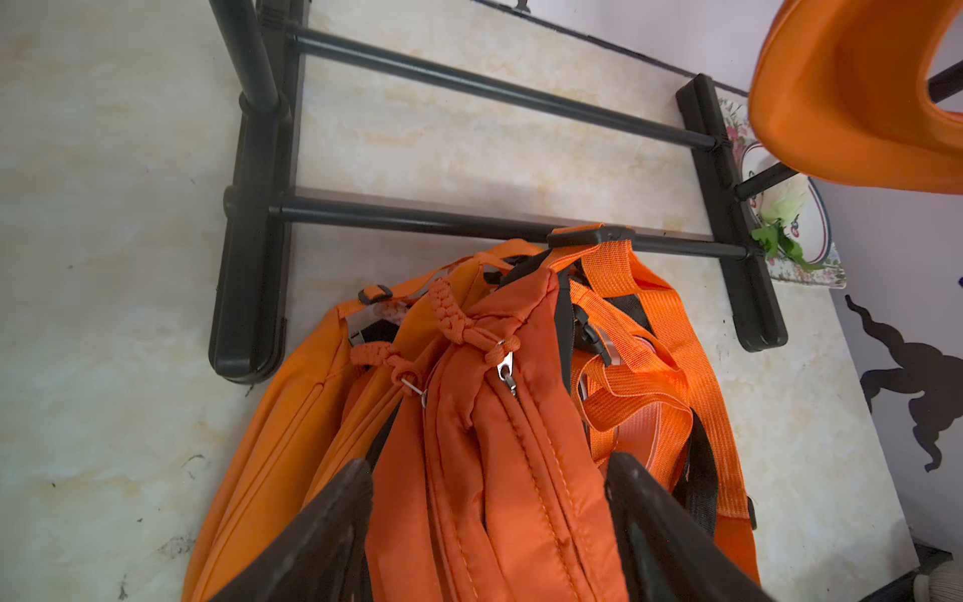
Prompt: What is the remaining forward travel for the fingers to reach the dark orange bag at <500, 443>? Roughly is fine. Tell me briefly.
Response: Approximately 38 millimeters.

Prompt: Give the horizontal offset in the image from the fingertips to the dark orange bag at <500, 443>. Roughly is fine. Tell me briefly.
Response: For the dark orange bag at <500, 443>: 7 millimeters to the right.

